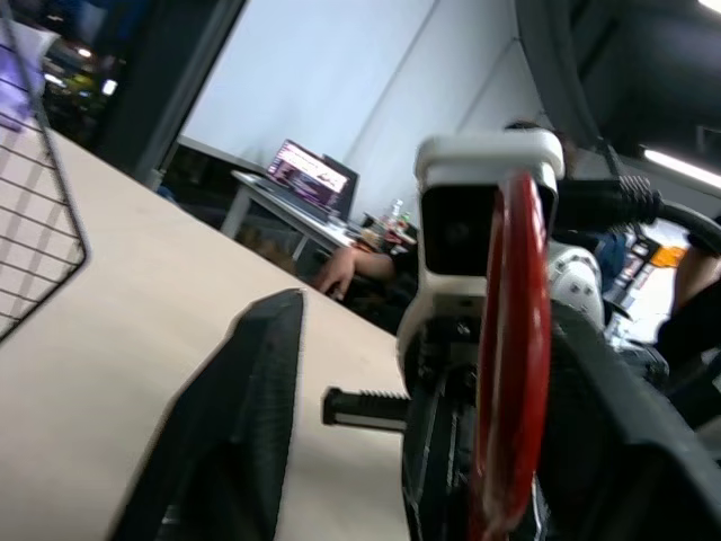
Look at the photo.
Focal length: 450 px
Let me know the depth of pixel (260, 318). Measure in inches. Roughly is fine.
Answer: about 3 in
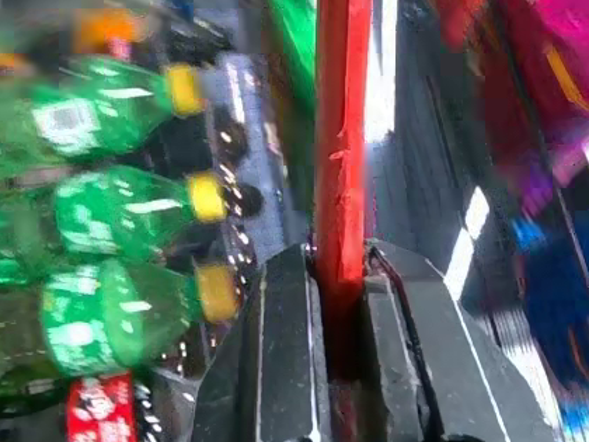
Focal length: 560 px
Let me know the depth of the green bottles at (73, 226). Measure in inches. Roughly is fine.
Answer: about 12 in
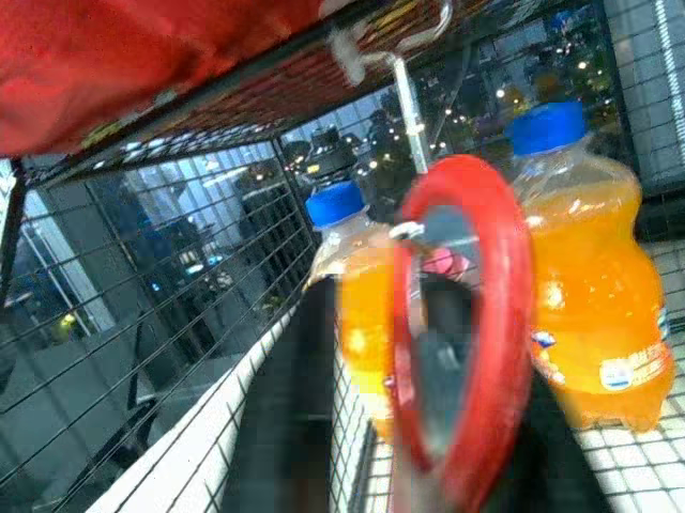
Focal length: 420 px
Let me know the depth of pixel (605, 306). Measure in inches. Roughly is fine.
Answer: about 7 in
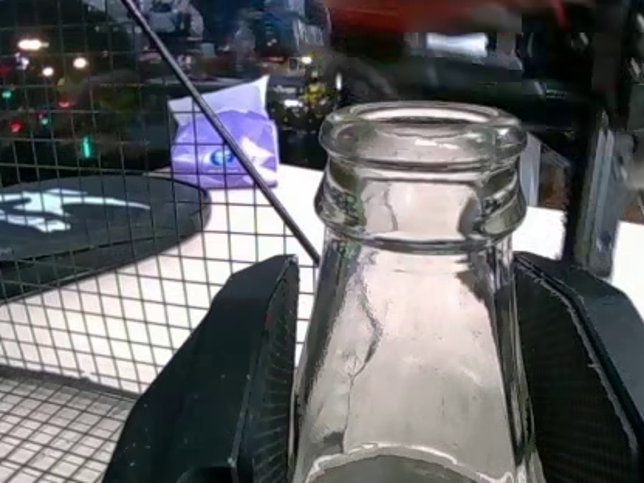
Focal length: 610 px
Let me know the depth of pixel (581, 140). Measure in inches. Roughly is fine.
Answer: about 6 in
